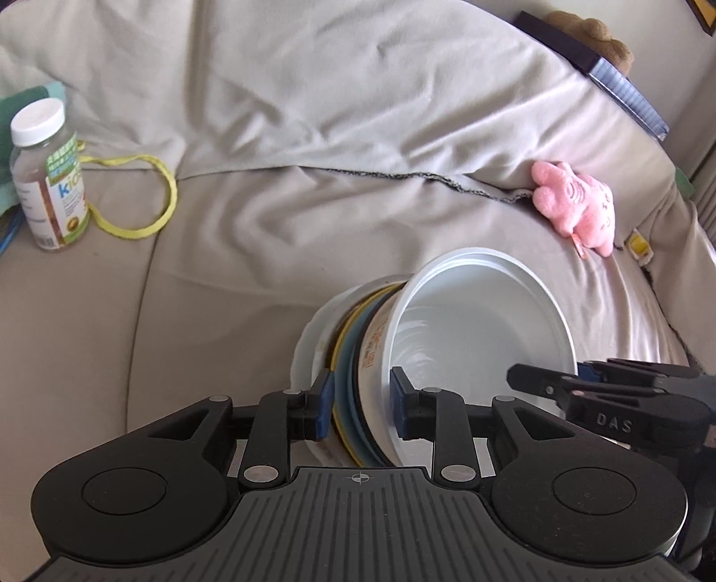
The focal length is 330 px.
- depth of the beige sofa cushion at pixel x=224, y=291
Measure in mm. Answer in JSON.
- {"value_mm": 304}
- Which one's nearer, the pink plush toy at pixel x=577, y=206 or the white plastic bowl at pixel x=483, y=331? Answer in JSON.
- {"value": "white plastic bowl"}
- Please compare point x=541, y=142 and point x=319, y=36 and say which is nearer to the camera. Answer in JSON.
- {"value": "point x=319, y=36"}
